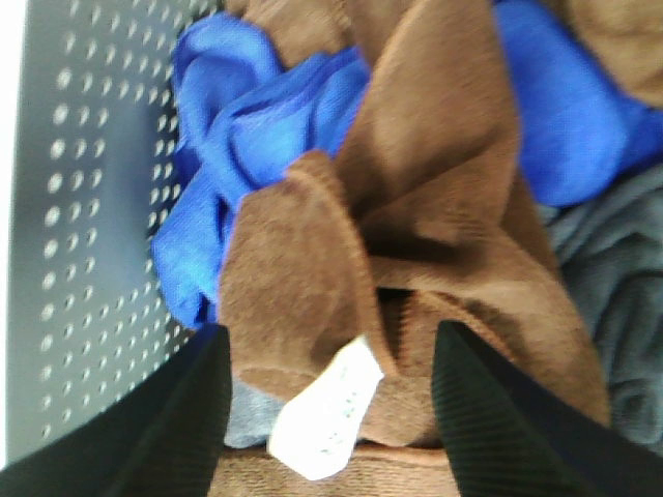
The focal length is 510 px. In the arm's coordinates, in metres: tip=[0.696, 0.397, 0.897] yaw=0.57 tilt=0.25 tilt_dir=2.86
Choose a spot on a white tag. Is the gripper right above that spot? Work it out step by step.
White tag: at (330, 409)
Spot straight below the gripper: (333, 348)
Offset right in the image ≈ 0.000 m
Offset up in the image ≈ -0.013 m
Image right, in the arm's axes = (cos(yaw), sin(yaw)) = (cos(0.57), sin(0.57)) = (0.842, 0.540)
Image up, in the arm's axes = (-sin(yaw), cos(yaw)) = (-0.540, 0.842)
Move = offset right · image right + offset up · image up = 0.000 · (0.842, 0.540) + (-0.013) · (-0.540, 0.842) = (0.007, -0.011) m
Target = tip + move = (0.696, 0.397) + (0.007, -0.011) = (0.703, 0.386) m
Distance to move = √(0.007² + (-0.011)²) = 0.013 m
Lined up (within 0.02 m)? 0.013 < 0.02, so yes
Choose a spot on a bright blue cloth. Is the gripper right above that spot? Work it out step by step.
Bright blue cloth: at (259, 115)
Spot straight below the gripper: (333, 348)
Offset right in the image ≈ -0.036 m
Offset up in the image ≈ 0.059 m
Image right, in the arm's axes = (cos(yaw), sin(yaw)) = (cos(0.57), sin(0.57)) = (0.842, 0.540)
Image up, in the arm's axes = (-sin(yaw), cos(yaw)) = (-0.540, 0.842)
Move = offset right · image right + offset up · image up = -0.036 · (0.842, 0.540) + 0.059 · (-0.540, 0.842) = (-0.062, 0.030) m
Target = tip + move = (0.696, 0.397) + (-0.062, 0.030) = (0.634, 0.427) m
Distance to move = √((-0.062)² + 0.030²) = 0.069 m
Lined up (within 0.02 m)? 0.069 ≥ 0.02, so no
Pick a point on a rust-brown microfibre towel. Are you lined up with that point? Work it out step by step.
Rust-brown microfibre towel: at (435, 207)
Spot straight below the gripper: (333, 348)
Offset right in the image ≈ 0.024 m
Offset up in the image ≈ 0.032 m
Image right, in the arm's axes = (cos(yaw), sin(yaw)) = (cos(0.57), sin(0.57)) = (0.842, 0.540)
Image up, in the arm's axes = (-sin(yaw), cos(yaw)) = (-0.540, 0.842)
Move = offset right · image right + offset up · image up = 0.024 · (0.842, 0.540) + 0.032 · (-0.540, 0.842) = (0.003, 0.040) m
Target = tip + move = (0.696, 0.397) + (0.003, 0.040) = (0.699, 0.437) m
Distance to move = √(0.003² + 0.040²) = 0.040 m
Lined up (within 0.02 m)? 0.040 ≥ 0.02, so no
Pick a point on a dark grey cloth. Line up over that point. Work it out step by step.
Dark grey cloth: at (612, 290)
Spot straight below the gripper: (333, 348)
Offset right in the image ≈ 0.094 m
Offset up in the image ≈ -0.003 m
Image right, in the arm's axes = (cos(yaw), sin(yaw)) = (cos(0.57), sin(0.57)) = (0.842, 0.540)
Image up, in the arm's axes = (-sin(yaw), cos(yaw)) = (-0.540, 0.842)
Move = offset right · image right + offset up · image up = 0.094 · (0.842, 0.540) + (-0.003) · (-0.540, 0.842) = (0.081, 0.048) m
Target = tip + move = (0.696, 0.397) + (0.081, 0.048) = (0.777, 0.445) m
Distance to move = √(0.081² + 0.048²) = 0.094 m
Lined up already (within 0.02 m)? 0.094 ≥ 0.02, so no
